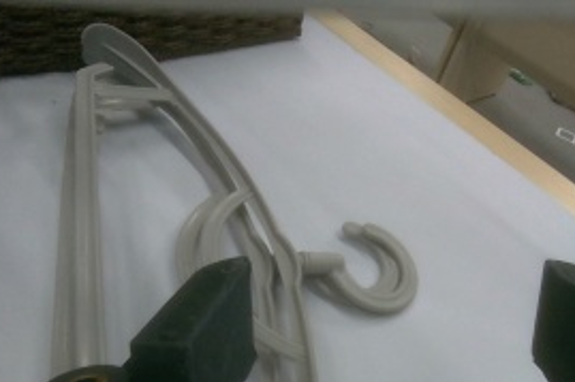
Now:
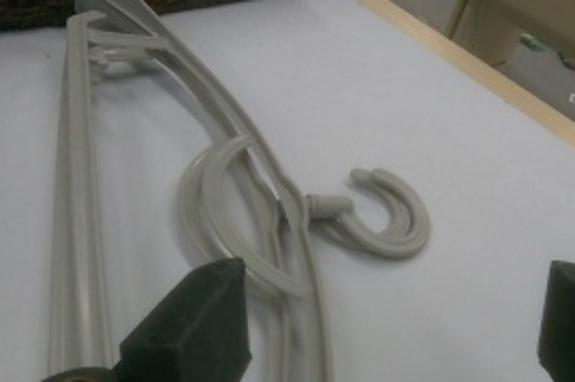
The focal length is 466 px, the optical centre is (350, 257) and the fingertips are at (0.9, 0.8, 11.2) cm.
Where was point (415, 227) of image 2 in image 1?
[403, 282]
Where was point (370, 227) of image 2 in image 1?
[360, 283]
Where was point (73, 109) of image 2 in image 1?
[79, 159]
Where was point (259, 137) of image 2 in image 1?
[256, 192]
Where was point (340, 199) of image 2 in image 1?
[332, 255]
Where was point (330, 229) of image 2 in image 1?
[322, 285]
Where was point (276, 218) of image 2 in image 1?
[270, 273]
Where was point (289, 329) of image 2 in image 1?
out of view
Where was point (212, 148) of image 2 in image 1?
[211, 200]
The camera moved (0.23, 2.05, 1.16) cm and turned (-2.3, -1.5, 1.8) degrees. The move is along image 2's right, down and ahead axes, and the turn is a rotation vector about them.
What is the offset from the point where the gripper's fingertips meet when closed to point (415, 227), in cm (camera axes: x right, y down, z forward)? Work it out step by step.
Same point in image 1: (403, 282)
Lens distortion: small
Without the rotation = (403, 282) rotated by (2.3, 1.5, -1.8) degrees = (416, 261)
Disparity in y = 261 - 227 = 34 px
Pixels from centre = 261 - 257 = 4 px
Depth = (focal length * move down - pixels from centre * move ahead) / disparity = (466 * 2.05 - 4 * 1.16) / 34 = (955.3 - 4.64) / 34 = 950.66 / 34 = 28.0 cm
Right of the camera = (x - centre x) * depth / focal length = (415 - 350) * 28.0 / 466 = 3.9 cm
Down from the camera = (y - centre y) * depth / focal length = (227 - 257) * 28.0 / 466 = -1.8 cm
Offset = (right, down, depth) - fingertips = (3.9, -1.8, 28.0) - (0.9, 0.8, 11.2) = (3.0, -2.6, 16.8) cm
Is that point where the fingertips would close? no
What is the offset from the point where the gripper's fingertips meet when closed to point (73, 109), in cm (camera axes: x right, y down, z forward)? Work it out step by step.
Same point in image 1: (79, 159)
Lens distortion: small
Without the rotation = (79, 159) rotated by (2.3, 1.5, -1.8) degrees = (90, 149)
Disparity in y = 149 - 109 = 40 px
Pixels from centre = 149 - 257 = -108 px
Depth = (focal length * move down - pixels from centre * move ahead) / disparity = (466 * 2.05 - (-108) * 1.16) / 40 = (955.3 - (-125.28)) / 40 = 1080.58 / 40 = 27.0 cm
Right of the camera ~ -16.2 cm
Down from the camera ~ -8.7 cm
Offset = (right, down, depth) - fingertips = (-16.2, -8.7, 27.0) - (0.9, 0.8, 11.2) = (-17.1, -9.5, 15.8) cm
Is that point where the fingertips would close? no
